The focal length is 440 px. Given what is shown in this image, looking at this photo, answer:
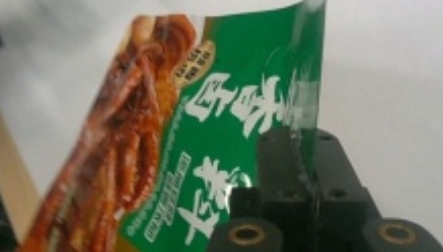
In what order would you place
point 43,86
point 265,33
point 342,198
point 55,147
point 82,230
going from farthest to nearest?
1. point 43,86
2. point 55,147
3. point 265,33
4. point 82,230
5. point 342,198

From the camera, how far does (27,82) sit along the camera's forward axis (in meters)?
0.334

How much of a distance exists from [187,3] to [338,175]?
242 millimetres

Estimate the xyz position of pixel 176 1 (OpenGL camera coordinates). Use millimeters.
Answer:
(-31, 86, -312)

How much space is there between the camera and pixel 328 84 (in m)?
0.219

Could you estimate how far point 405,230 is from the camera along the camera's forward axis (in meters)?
0.070

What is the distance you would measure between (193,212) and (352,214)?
0.423ft

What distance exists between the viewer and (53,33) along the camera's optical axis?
1.166 ft

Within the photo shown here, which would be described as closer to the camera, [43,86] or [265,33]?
[265,33]

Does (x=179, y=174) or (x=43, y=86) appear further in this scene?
(x=43, y=86)

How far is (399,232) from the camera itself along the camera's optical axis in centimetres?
6.9

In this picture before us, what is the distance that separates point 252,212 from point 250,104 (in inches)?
5.28

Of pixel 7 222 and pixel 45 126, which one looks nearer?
pixel 45 126

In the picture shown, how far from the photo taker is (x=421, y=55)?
0.206 m

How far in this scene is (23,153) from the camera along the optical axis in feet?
0.963

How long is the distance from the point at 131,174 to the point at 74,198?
0.037 metres

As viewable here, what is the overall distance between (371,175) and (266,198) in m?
0.120

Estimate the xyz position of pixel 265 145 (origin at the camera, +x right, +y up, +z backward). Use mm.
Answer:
(11, -5, -109)

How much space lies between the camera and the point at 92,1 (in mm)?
357

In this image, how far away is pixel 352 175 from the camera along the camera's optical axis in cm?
8.6

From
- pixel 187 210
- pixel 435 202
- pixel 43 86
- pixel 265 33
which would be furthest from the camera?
pixel 43 86

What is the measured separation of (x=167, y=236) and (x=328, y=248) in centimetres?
13.1

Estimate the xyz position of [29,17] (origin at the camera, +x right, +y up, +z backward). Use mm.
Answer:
(-160, 91, -386)
